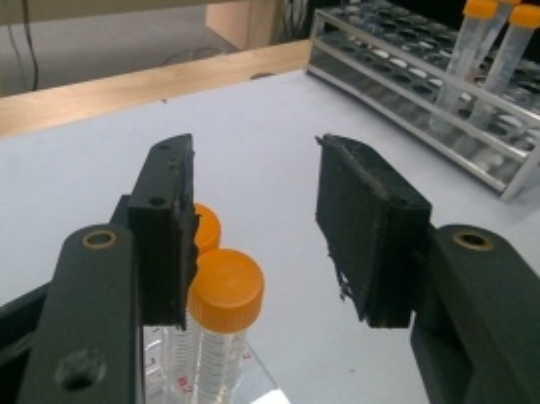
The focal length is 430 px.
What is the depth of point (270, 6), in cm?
187.0
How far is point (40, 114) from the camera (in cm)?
42.1
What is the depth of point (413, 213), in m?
0.07
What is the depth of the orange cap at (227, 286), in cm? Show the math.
Actual span ≈ 2.2 cm
Endpoints: (218, 332), (234, 252)
Apparent span = √((234 − 218)² + (332 − 252)²) = 82 px
Distance = focal length × actual span / apparent span = 430 × 2.2 / 82 = 11.5 cm
